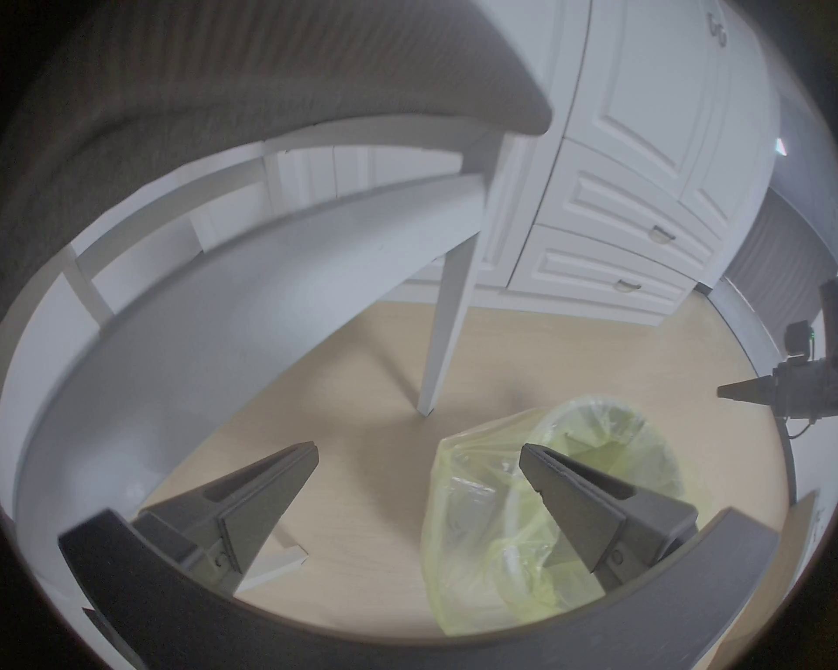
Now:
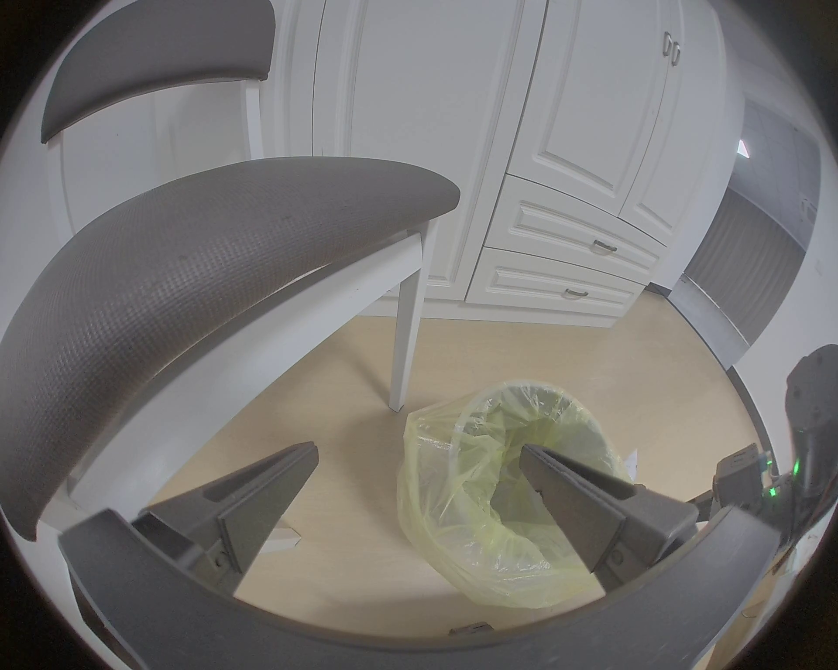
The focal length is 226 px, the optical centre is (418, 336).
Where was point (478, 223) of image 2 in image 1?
[528, 194]
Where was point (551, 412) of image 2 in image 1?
[622, 435]
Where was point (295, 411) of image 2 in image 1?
[308, 410]
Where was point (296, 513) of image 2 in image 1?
[303, 528]
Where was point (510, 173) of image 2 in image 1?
[567, 137]
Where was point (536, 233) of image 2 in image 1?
[594, 211]
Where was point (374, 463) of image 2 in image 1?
[396, 477]
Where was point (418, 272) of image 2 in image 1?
[475, 238]
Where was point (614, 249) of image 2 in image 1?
[673, 237]
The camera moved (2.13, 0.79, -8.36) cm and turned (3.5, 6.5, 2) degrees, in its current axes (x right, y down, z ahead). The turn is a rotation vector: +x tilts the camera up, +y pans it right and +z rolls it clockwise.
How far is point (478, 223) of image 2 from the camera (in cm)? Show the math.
Same point in image 1: (528, 194)
Lens distortion: too large to triangulate
Depth by eye ~ 49.4 cm
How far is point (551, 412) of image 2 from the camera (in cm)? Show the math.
Same point in image 1: (622, 435)
Lens distortion: too large to triangulate
Depth by eye ~ 29.7 cm
